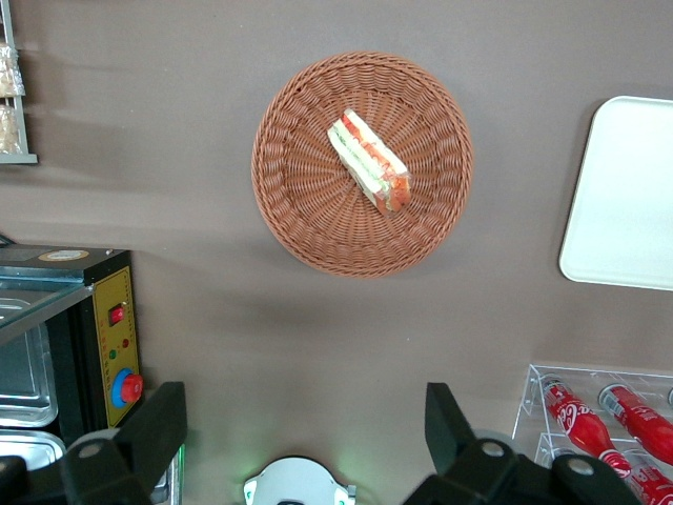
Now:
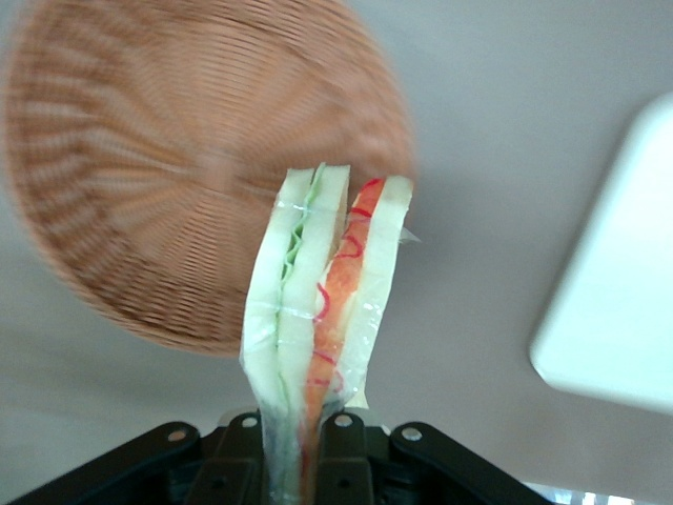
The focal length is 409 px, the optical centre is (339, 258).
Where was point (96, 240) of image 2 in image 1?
[293, 218]
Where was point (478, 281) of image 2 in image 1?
[518, 220]
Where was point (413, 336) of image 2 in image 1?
[482, 262]
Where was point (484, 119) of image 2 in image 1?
[506, 123]
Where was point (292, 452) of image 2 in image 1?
moved
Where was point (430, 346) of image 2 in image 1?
[493, 268]
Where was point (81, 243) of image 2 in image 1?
[286, 221]
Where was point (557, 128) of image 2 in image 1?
[549, 122]
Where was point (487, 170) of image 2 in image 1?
[512, 151]
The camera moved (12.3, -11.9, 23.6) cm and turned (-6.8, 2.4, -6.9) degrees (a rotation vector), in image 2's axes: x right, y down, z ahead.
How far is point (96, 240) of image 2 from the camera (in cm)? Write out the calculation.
Same point in image 1: (293, 218)
Lens distortion: small
Corrected for the turn = (293, 218) rotated by (6.8, -2.4, 6.9) degrees = (283, 161)
Disparity in x = 283 − 96 = 187 px
Pixels from centre = 283 − 339 = -56 px
Depth = (focal length × move right − pixels from centre × move ahead) ÷ disparity = (409 × 12.3 − (-56) × 23.6) ÷ 187 = (5030.7 − (-1321.6)) ÷ 187 = 6352.3 ÷ 187 = 34.0 cm
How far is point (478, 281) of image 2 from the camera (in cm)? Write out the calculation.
Same point in image 1: (518, 220)
Lens distortion: small
Corrected for the turn = (518, 220) rotated by (6.8, -2.4, 6.9) degrees = (507, 192)
Disparity in y = 192 − 281 = -89 px
Pixels from centre = 192 − 258 = -66 px
Depth = (focal length × move down − pixels from centre × move ahead) ÷ disparity = (409 × (-11.9) − (-66) × 23.6) ÷ (-89) = (-4867.1 − (-1557.6)) ÷ (-89) = -3309.5 ÷ (-89) = 37.2 cm
